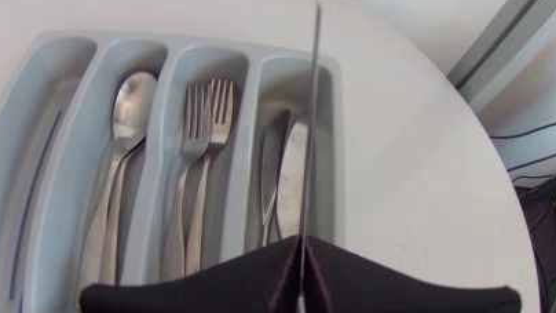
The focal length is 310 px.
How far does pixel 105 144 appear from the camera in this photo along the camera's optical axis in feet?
0.769

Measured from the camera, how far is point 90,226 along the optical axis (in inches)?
7.96

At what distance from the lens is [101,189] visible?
0.718 feet

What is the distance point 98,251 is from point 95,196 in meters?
0.044

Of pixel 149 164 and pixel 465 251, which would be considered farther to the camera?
pixel 465 251

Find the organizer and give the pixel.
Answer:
[3, 162]

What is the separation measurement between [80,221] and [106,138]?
73 mm

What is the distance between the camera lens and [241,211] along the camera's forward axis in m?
0.207

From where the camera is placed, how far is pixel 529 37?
238 mm

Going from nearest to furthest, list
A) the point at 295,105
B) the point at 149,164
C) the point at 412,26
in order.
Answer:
1. the point at 149,164
2. the point at 295,105
3. the point at 412,26

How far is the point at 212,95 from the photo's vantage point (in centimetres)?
25.3

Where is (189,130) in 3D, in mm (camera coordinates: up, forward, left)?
(21, 242, 71)

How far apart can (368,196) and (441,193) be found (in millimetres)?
81

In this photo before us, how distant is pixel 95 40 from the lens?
8.53 inches

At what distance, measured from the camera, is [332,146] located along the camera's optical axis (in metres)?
0.210

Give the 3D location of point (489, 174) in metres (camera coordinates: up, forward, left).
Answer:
(-0.020, 0.294, -0.236)

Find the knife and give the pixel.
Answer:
(313, 109)

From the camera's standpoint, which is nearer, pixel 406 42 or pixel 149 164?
pixel 149 164

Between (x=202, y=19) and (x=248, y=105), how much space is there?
0.181 meters

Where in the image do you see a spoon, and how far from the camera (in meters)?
(127, 122), 0.232 meters
